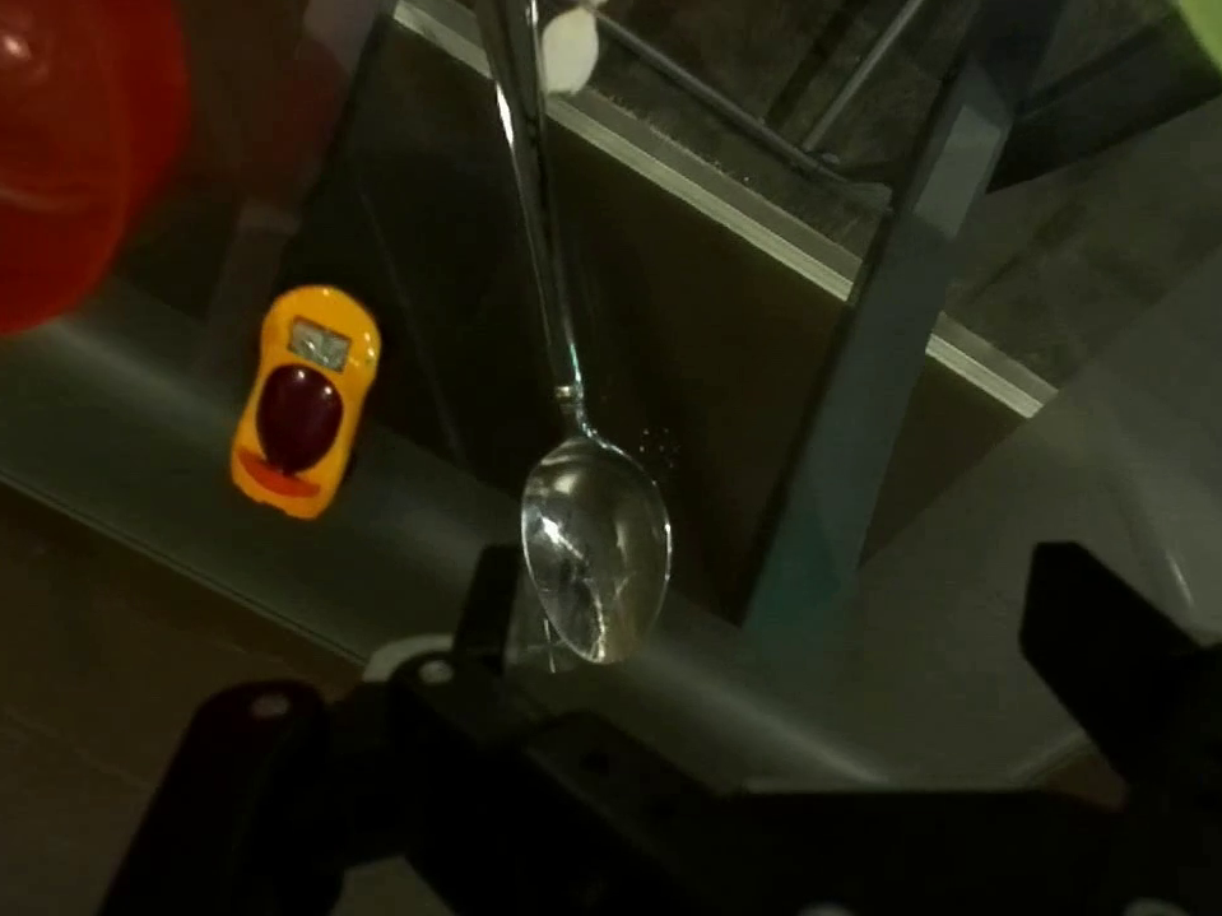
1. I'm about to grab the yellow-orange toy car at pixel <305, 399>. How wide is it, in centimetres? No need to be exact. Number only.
3
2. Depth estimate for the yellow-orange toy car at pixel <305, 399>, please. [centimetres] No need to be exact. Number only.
25
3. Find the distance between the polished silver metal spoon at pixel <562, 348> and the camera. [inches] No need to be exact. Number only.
10
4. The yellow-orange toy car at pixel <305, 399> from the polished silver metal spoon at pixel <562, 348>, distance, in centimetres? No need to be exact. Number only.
7
